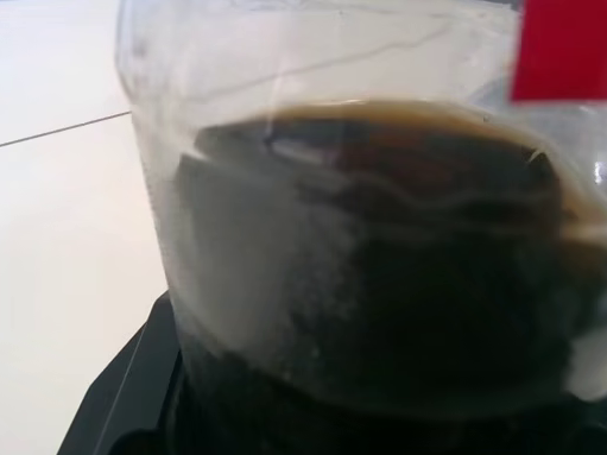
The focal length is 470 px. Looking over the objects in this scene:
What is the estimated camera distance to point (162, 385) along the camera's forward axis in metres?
0.065

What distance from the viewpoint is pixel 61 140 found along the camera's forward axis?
0.241 meters

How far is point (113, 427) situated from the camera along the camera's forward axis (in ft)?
0.196

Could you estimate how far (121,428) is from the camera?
60mm

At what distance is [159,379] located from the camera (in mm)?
65

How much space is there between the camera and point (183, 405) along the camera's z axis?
0.219 ft

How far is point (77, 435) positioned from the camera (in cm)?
6.0
